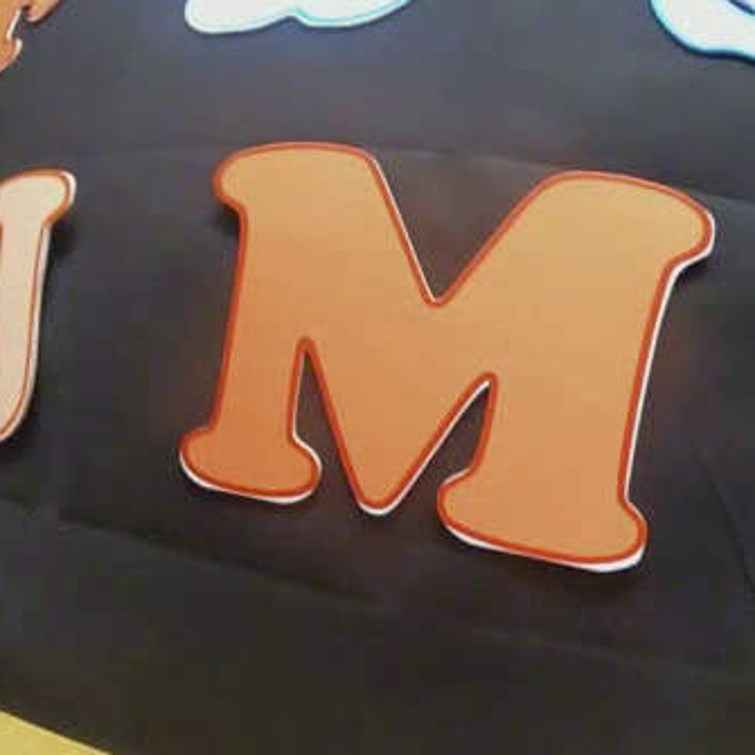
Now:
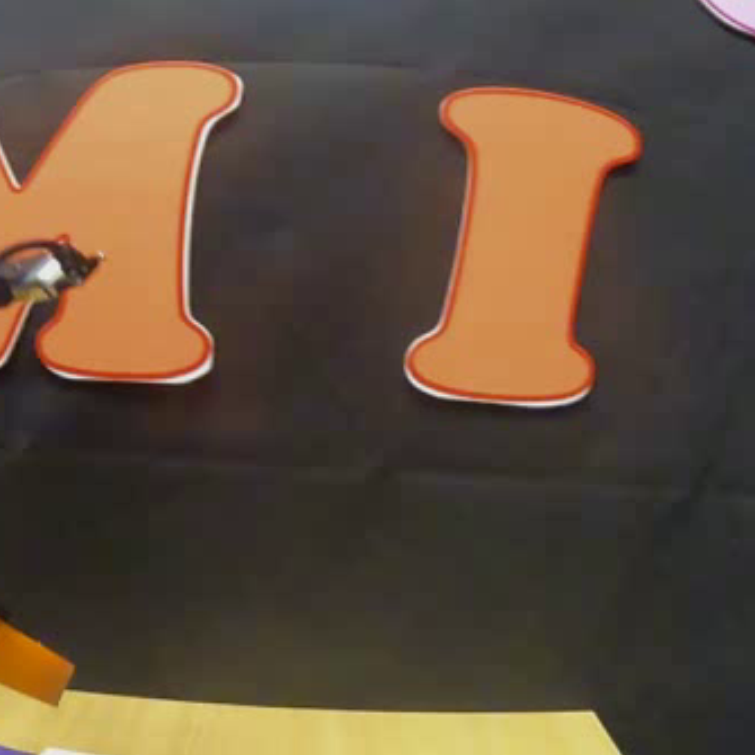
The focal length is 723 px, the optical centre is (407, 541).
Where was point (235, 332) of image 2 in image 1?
[669, 520]
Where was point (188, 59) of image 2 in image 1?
[645, 178]
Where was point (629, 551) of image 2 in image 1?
out of view
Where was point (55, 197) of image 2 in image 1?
[480, 324]
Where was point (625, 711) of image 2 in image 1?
out of view
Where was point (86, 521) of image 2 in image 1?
[449, 685]
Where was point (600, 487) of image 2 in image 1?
out of view
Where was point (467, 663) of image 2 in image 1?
out of view
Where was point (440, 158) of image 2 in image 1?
out of view
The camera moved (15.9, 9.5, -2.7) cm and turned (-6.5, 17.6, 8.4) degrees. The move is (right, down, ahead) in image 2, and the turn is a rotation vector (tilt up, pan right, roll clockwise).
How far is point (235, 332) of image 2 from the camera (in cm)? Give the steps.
Match in image 1: (669, 520)
Lens distortion: too large to triangulate
Estimated depth ~ 53.3 cm
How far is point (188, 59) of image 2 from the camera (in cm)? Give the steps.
Match in image 1: (645, 178)
Lens distortion: too large to triangulate
Estimated depth ~ 41.9 cm
